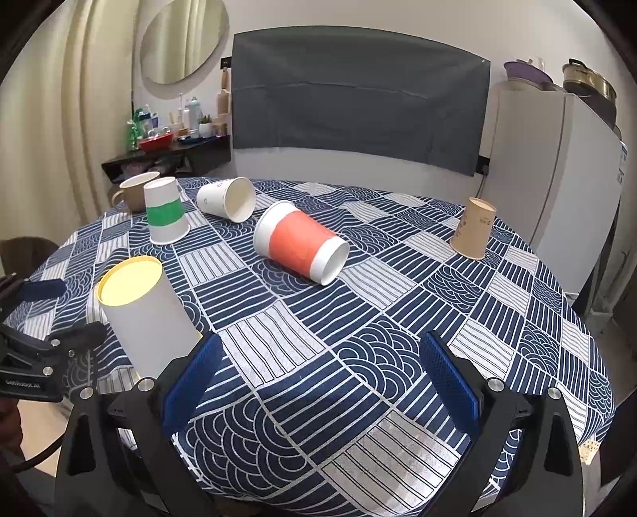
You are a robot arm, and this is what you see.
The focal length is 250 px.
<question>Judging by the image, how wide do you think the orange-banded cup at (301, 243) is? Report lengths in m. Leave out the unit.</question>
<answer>0.061</answer>
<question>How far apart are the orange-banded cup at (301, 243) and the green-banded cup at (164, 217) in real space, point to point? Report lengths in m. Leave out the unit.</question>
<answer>0.221</answer>
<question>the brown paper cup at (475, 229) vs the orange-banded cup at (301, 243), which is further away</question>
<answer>brown paper cup</answer>
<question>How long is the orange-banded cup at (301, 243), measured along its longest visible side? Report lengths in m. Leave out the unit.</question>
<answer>0.109</answer>
